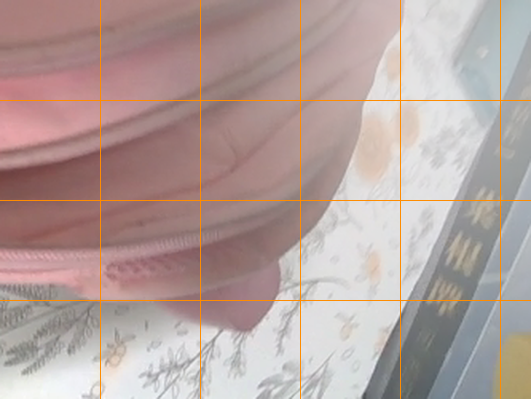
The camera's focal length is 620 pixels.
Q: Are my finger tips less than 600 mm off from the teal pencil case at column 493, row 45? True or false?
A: True.
